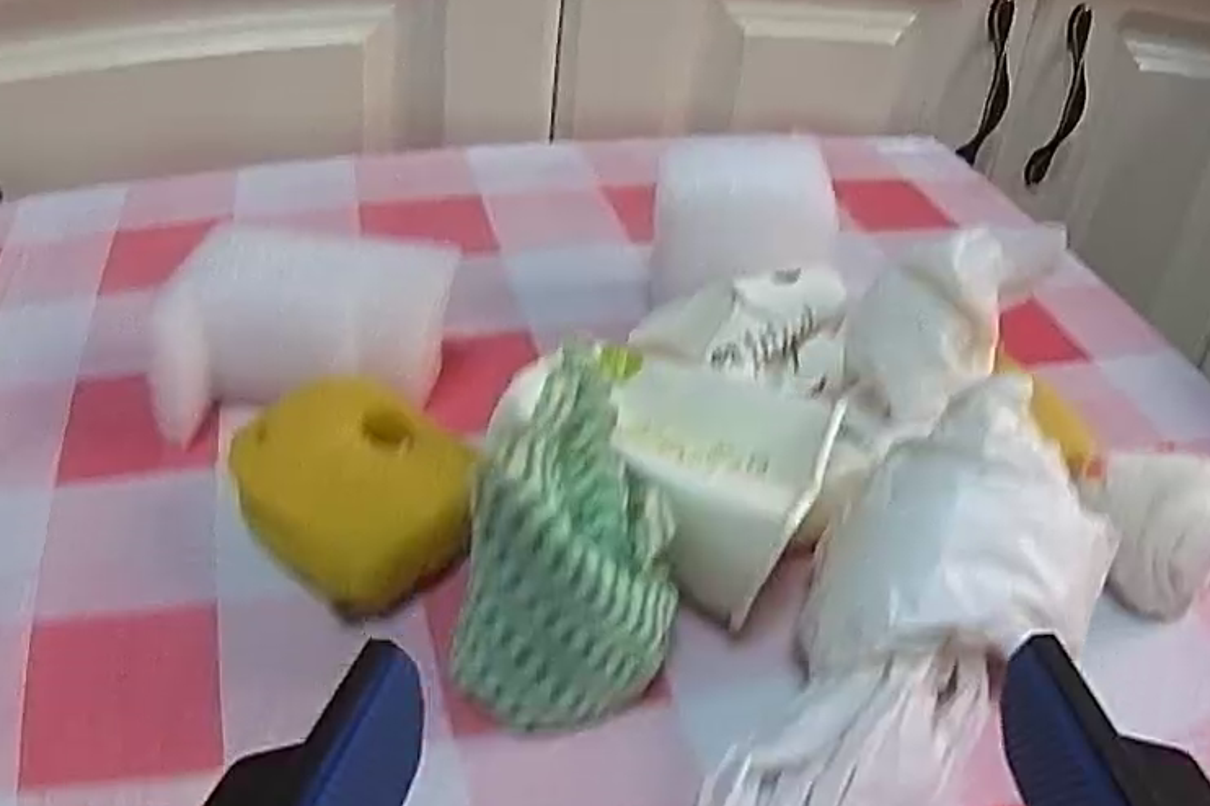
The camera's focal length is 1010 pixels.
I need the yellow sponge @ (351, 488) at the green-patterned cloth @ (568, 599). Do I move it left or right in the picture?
right

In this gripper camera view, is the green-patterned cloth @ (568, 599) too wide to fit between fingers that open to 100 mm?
no

